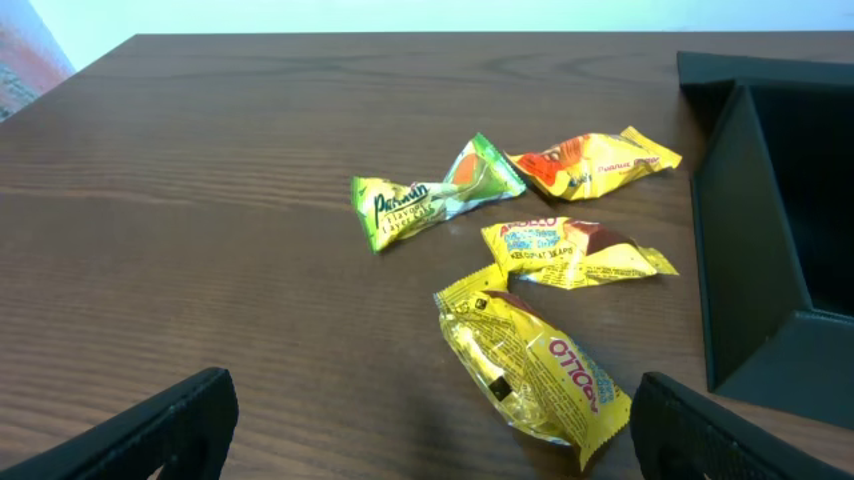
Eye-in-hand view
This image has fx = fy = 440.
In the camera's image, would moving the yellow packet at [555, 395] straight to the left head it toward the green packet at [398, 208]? yes
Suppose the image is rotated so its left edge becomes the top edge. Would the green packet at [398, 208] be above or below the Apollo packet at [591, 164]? above
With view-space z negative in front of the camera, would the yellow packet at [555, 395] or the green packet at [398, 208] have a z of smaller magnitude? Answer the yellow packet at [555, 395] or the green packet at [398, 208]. the yellow packet
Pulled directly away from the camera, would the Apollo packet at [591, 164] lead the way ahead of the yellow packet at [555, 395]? yes
